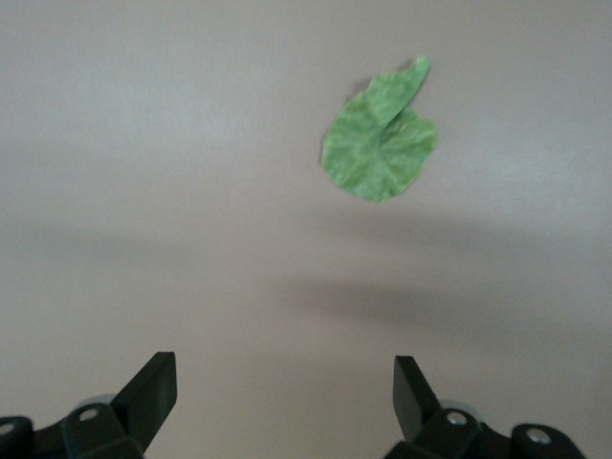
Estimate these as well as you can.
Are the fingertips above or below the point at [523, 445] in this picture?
above

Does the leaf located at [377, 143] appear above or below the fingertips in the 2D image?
above

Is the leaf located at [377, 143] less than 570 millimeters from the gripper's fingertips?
yes

